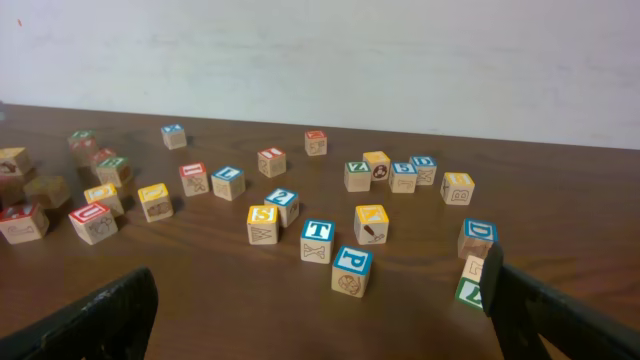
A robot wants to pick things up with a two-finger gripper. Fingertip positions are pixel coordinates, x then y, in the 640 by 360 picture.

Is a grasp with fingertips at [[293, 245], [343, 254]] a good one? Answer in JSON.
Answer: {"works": true}

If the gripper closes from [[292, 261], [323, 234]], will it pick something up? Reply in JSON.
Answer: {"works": true}

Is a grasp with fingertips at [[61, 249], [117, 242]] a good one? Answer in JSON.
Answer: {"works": false, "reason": "slips"}

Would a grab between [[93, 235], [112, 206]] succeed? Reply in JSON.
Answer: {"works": false, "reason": "too_narrow"}

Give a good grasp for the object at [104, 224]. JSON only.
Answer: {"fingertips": [[55, 237], [133, 227]]}

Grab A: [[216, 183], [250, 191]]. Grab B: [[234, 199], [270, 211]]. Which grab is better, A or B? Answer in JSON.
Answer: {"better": "A", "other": "finger_hits_object"}

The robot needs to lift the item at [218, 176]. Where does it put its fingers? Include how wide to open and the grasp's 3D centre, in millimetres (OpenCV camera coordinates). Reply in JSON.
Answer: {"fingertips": [[215, 200], [246, 181]], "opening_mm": 52, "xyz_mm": [-110, 15, 418]}

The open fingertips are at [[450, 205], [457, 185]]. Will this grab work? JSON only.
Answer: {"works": true}

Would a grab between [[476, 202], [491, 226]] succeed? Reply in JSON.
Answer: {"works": false, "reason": "finger_hits_object"}

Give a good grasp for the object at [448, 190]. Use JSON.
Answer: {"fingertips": [[434, 185], [473, 206]]}

